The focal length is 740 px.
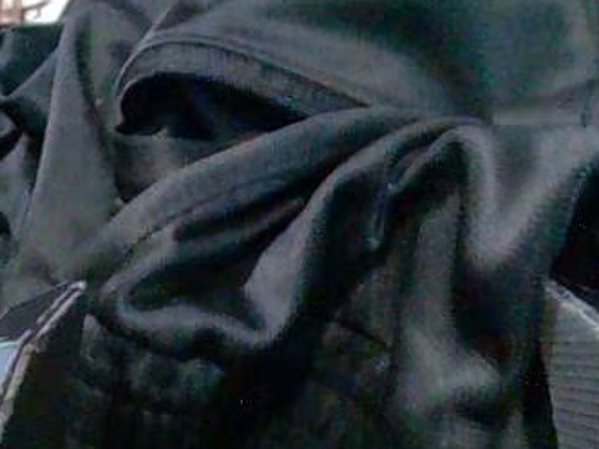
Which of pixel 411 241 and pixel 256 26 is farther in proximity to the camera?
pixel 256 26

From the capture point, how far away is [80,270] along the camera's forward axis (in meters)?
0.139

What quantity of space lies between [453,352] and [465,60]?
0.071 meters

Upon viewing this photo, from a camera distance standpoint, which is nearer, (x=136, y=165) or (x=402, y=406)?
(x=402, y=406)

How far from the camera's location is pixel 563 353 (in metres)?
0.098

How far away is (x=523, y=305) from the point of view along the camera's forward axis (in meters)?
0.104

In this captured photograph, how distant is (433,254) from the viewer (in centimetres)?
12.3

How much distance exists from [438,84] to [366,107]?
1.8cm

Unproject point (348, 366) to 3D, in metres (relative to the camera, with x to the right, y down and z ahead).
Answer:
(0.008, 0.024, 0.128)

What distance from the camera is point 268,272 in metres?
0.131

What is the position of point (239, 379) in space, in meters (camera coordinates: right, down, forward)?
(-0.011, 0.027, 0.128)

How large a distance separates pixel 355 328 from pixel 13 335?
61 mm

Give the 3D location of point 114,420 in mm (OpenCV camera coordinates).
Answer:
(-33, 35, 129)

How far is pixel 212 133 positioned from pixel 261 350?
0.059 metres

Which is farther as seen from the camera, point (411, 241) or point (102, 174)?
point (102, 174)

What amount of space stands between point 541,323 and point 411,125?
0.144ft

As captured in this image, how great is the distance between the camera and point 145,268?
0.129 meters

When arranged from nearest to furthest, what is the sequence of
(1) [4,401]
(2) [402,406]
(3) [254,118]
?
(1) [4,401] → (2) [402,406] → (3) [254,118]

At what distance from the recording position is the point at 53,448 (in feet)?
0.294

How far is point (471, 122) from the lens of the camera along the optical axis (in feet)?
0.425

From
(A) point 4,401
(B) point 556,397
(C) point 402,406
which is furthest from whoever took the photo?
(C) point 402,406

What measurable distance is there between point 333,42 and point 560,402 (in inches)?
3.58

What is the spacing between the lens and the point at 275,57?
0.515 ft
